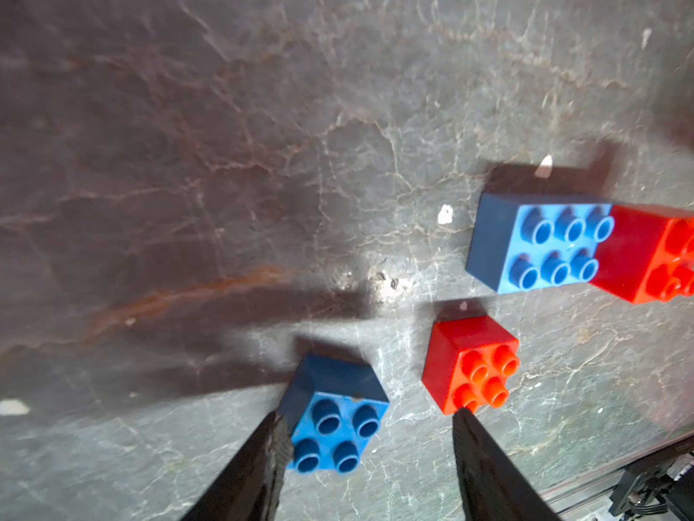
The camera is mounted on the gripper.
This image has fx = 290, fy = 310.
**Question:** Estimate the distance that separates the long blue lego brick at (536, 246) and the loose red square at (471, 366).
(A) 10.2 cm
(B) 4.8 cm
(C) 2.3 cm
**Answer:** B

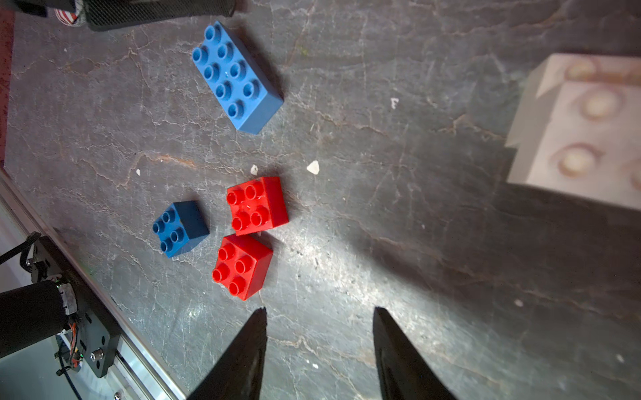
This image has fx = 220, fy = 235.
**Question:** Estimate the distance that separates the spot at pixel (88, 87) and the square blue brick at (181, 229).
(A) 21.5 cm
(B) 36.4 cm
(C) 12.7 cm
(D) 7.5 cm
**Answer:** A

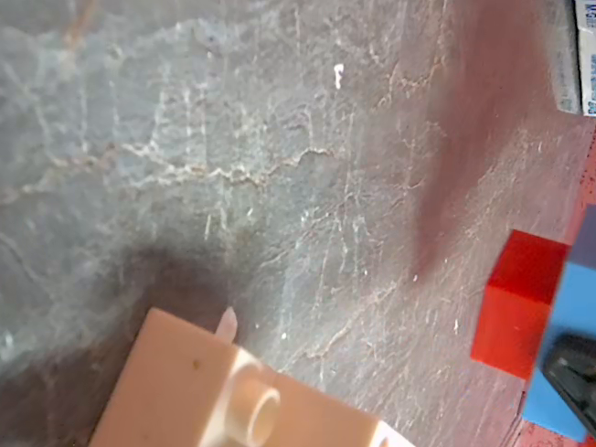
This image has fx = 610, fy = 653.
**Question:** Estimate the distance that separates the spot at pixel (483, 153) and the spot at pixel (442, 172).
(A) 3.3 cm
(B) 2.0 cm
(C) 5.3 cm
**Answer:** C

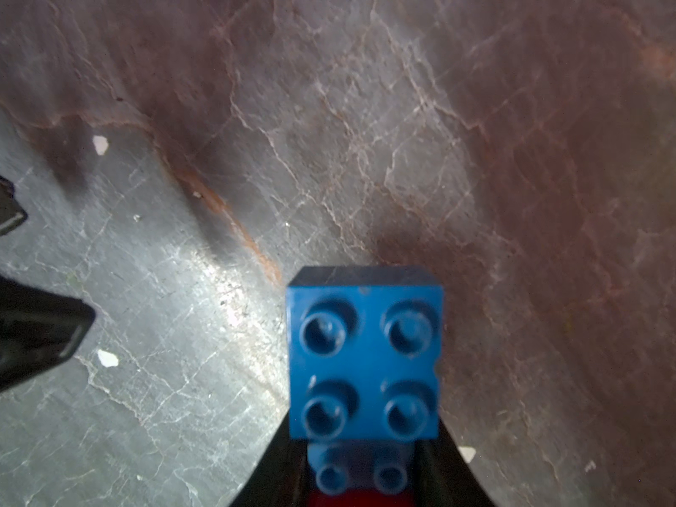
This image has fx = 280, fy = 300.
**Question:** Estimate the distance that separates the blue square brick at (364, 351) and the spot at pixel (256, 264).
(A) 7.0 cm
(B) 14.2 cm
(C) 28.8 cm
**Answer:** A

